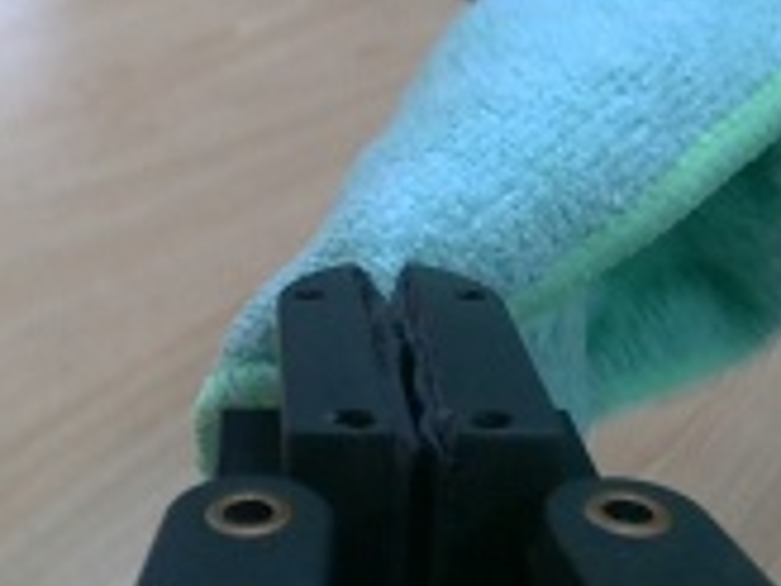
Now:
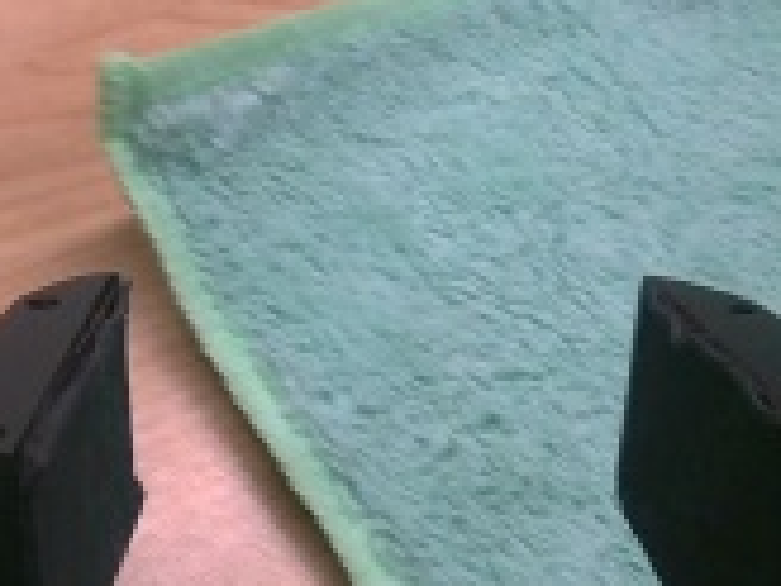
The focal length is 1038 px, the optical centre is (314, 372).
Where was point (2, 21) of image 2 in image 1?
out of view
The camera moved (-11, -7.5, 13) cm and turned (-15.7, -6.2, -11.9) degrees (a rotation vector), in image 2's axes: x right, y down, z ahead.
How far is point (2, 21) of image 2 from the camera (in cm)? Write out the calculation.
Match in image 1: out of view, so can't triangulate
Estimated depth ≈ 17.4 cm
